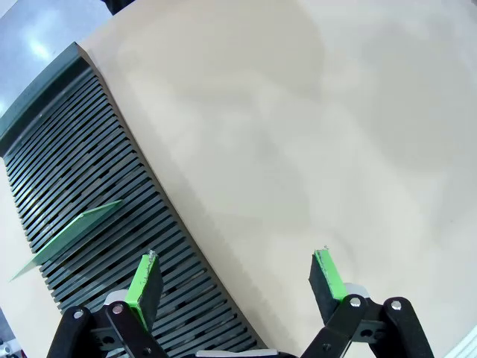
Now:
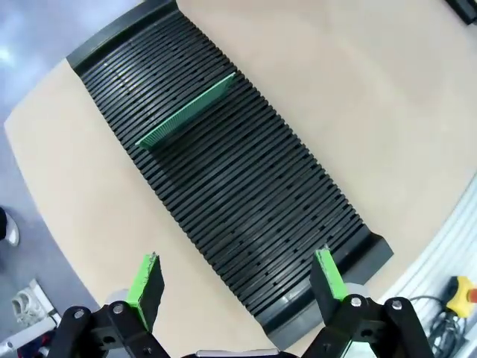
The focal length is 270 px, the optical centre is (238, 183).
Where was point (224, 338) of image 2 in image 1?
out of view
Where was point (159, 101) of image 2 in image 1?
[59, 202]
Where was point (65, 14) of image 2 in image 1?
[85, 20]
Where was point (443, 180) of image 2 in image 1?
[448, 321]
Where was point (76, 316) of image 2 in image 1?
on the gripper
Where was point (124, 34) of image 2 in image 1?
[34, 107]
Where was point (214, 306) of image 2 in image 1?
out of view
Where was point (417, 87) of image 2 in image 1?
[443, 176]
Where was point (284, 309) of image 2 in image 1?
out of view
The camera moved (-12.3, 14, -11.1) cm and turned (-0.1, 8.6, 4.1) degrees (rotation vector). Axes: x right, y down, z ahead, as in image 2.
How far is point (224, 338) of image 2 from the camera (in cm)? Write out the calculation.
Same point in image 1: out of view, so can't triangulate
Depth by eye ~ 29.9 cm
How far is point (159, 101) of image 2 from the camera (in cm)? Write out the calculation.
Same point in image 1: (59, 202)
Lens distortion: too large to triangulate
Depth by eye ~ 32.4 cm
